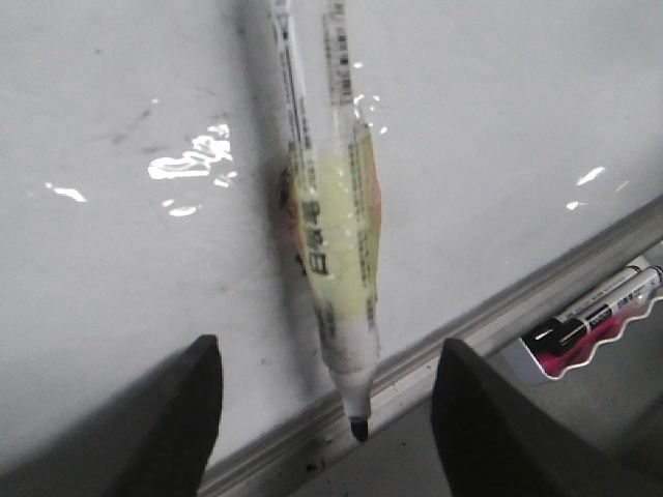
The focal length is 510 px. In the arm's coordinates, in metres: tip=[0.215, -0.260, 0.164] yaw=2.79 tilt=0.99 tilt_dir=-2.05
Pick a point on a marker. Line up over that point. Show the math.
Marker: at (338, 259)
Going straight down, the gripper lands at: (301, 417)
Gap right in the image ≈ -0.001 m
Gap up in the image ≈ 0.024 m
Image right, in the arm's axes = (cos(yaw), sin(yaw)) = (cos(2.79), sin(2.79)) = (-0.939, 0.344)
Image up, in the arm's axes = (-sin(yaw), cos(yaw)) = (-0.344, -0.939)
Move = gap right * image right + gap up * image up = -0.001 * (-0.939, 0.344) + 0.024 * (-0.344, -0.939) = (-0.007, -0.023) m
New position = tip + move = (0.215, -0.260) + (-0.007, -0.023) = (0.208, -0.283) m
Distance to move = sqrt((-0.007)^2 + (-0.023)^2) = 0.024 m
Lined up before the move (within 0.02 m)? 0.024 >= 0.02, so no
